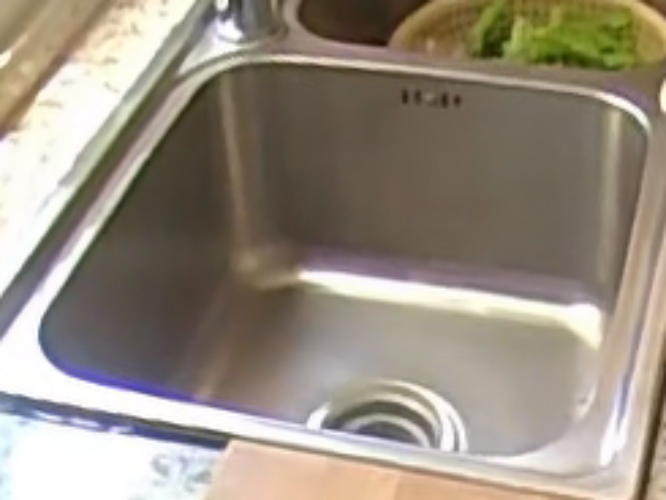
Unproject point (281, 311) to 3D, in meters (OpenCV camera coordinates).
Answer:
(-0.039, 0.046, 1.154)

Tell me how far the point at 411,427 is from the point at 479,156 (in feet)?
0.681

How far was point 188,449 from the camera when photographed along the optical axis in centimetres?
80.2

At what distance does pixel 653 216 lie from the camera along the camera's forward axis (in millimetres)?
937

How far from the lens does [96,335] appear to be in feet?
3.694

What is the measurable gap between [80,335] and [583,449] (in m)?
0.442

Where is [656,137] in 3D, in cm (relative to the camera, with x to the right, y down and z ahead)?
(21.1, -7.4, 98.6)

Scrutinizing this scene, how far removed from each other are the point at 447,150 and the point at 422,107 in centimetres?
5.2

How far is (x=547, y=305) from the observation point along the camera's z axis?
1.128m

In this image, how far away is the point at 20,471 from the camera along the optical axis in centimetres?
79.5

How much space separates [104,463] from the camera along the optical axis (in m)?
0.795

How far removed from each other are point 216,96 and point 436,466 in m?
0.407

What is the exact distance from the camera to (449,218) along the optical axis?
1199mm

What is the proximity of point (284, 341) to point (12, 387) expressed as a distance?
13.23 inches

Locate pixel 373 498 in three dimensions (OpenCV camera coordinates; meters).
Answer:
(0.020, 0.120, 0.740)

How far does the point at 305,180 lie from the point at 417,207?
0.303 ft

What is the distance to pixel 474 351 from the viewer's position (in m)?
1.121

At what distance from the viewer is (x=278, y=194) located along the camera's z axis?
116.7 cm
